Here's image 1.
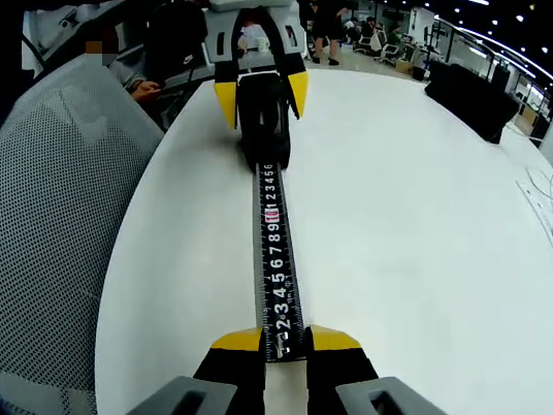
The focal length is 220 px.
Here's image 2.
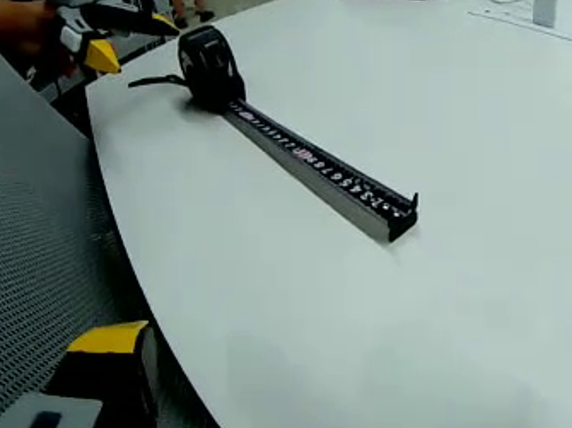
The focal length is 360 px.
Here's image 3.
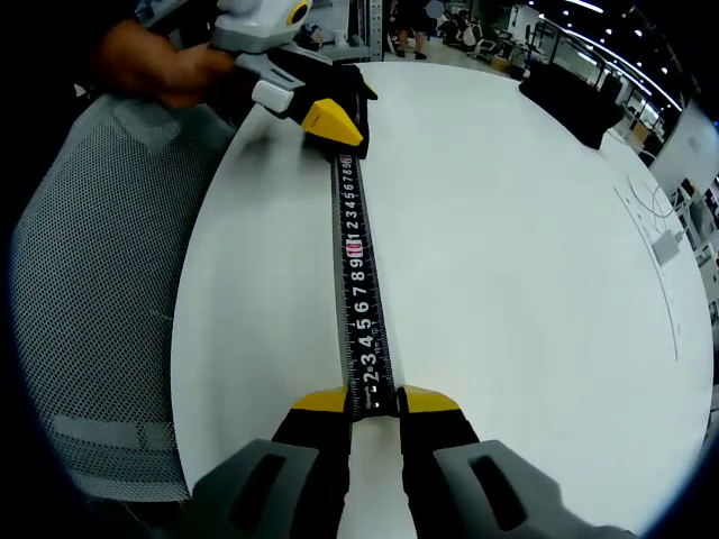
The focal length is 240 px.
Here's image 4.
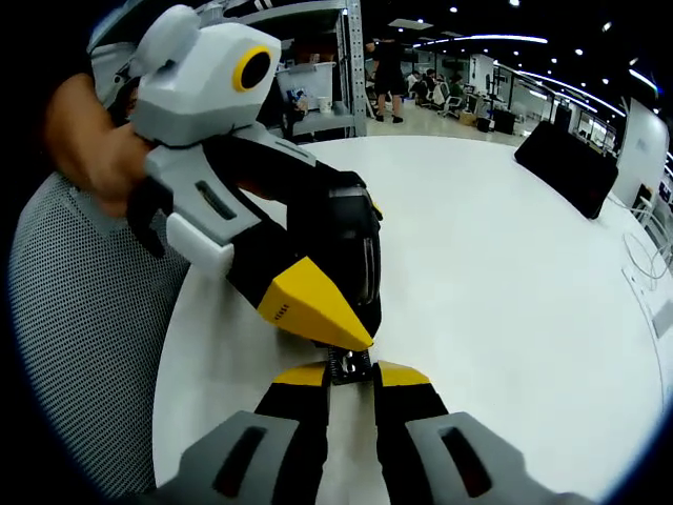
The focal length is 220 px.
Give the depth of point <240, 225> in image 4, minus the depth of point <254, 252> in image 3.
-90 mm

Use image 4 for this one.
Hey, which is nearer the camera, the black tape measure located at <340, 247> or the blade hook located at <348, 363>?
The black tape measure

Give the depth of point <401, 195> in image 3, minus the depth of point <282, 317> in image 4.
102 mm

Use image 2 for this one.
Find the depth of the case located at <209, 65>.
Approximately 343 mm

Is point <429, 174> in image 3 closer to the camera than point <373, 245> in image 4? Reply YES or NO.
NO

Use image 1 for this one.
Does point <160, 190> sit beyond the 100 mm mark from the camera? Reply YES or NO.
YES

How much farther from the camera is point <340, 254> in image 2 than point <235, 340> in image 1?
136 mm

